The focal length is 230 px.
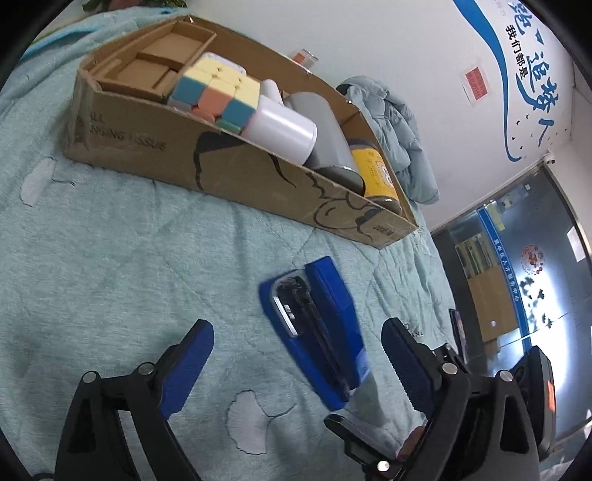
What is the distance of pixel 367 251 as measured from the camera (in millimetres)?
325

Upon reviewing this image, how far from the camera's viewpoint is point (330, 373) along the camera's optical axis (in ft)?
0.564

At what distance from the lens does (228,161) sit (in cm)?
15.8

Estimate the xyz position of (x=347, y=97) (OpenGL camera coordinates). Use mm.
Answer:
(154, 474, -545)

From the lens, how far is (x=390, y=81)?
2.666 ft

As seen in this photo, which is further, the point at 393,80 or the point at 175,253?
the point at 393,80

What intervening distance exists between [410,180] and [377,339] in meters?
0.597

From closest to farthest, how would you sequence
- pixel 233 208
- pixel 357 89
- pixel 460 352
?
pixel 233 208 < pixel 460 352 < pixel 357 89

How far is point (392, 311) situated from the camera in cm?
29.9

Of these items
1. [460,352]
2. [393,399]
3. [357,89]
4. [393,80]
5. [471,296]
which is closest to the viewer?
[393,399]

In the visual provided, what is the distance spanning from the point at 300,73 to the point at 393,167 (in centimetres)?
41.3

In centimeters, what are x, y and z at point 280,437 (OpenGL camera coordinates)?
(-1.2, -13.6, -13.1)

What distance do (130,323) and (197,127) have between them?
0.134m

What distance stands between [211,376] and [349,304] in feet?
0.360

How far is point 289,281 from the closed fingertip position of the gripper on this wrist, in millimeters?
55

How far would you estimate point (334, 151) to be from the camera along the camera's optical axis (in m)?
0.197

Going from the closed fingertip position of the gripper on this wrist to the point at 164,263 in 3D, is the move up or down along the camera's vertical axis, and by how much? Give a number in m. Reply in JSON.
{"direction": "up", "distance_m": 0.030}

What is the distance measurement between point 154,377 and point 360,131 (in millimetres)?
535

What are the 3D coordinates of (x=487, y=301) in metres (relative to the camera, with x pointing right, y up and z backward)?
(1.977, -0.462, -1.703)

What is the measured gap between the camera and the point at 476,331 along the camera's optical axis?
1726mm

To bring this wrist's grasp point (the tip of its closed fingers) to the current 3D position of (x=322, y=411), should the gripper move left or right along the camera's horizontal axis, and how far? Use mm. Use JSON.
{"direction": "right", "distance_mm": 23}

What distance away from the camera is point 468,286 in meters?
1.910

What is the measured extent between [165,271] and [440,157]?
1.787 m

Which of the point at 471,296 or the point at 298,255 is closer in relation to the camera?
the point at 298,255

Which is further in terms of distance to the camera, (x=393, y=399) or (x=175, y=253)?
(x=393, y=399)

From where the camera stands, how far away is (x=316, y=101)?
239 millimetres

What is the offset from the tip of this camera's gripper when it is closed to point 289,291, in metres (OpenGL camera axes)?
(-0.005, 0.008, -0.050)
